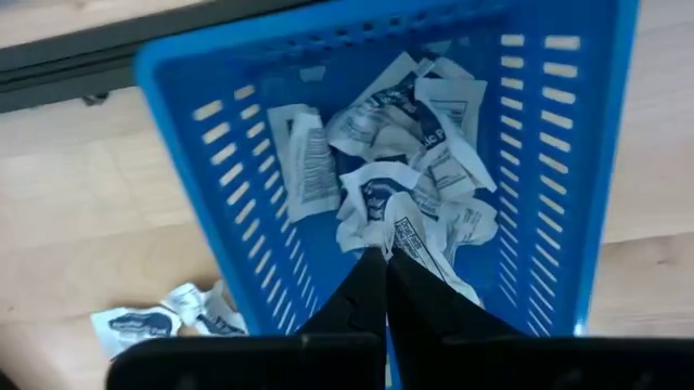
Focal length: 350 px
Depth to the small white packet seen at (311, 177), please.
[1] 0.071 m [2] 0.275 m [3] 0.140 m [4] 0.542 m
[3] 0.140 m
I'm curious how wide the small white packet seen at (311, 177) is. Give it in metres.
0.018 m
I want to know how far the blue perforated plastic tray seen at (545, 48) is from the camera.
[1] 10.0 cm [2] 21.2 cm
[1] 10.0 cm
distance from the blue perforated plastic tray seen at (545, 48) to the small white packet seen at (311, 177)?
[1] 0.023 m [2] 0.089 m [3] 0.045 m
[2] 0.089 m
